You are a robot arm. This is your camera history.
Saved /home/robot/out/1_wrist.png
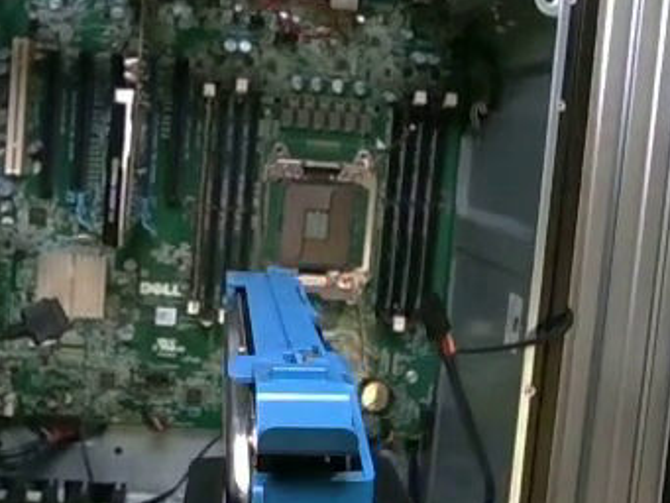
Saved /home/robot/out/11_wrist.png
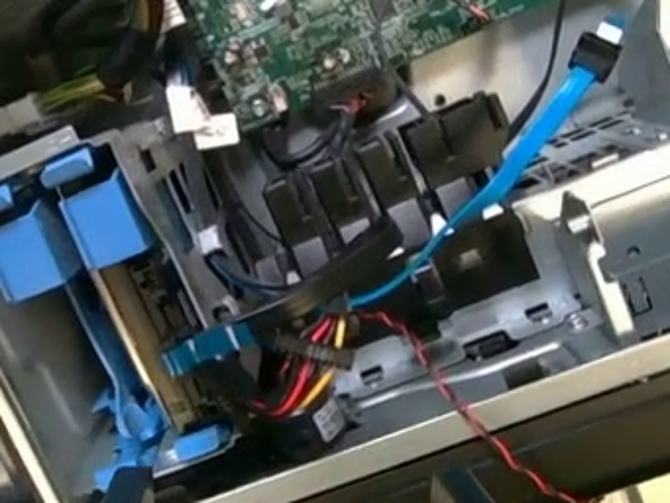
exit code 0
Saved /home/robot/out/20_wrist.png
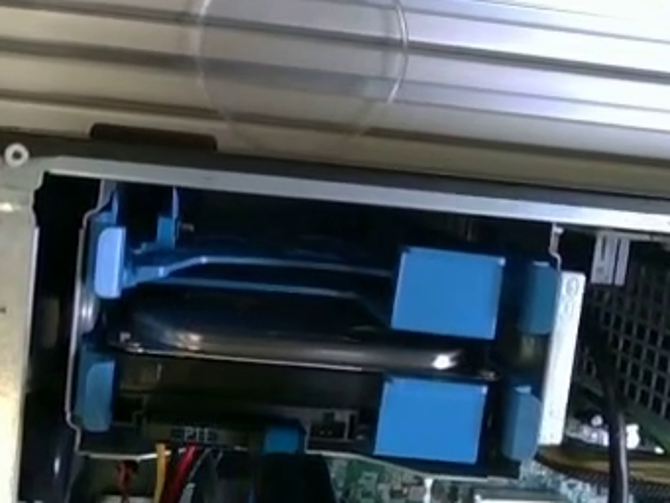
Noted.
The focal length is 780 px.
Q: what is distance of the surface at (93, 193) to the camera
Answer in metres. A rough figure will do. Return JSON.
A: {"result_m": 0.18}
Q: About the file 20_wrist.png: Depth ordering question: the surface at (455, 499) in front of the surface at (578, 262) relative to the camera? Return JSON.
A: {"result": false}
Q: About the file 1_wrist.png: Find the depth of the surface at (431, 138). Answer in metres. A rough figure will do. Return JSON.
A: {"result_m": 0.52}
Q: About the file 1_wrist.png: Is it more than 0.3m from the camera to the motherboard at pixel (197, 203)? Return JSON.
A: {"result": true}
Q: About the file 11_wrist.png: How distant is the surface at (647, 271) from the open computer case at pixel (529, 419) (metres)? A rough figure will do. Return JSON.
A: {"result_m": 0.10}
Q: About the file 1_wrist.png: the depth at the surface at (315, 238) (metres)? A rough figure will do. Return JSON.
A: {"result_m": 0.52}
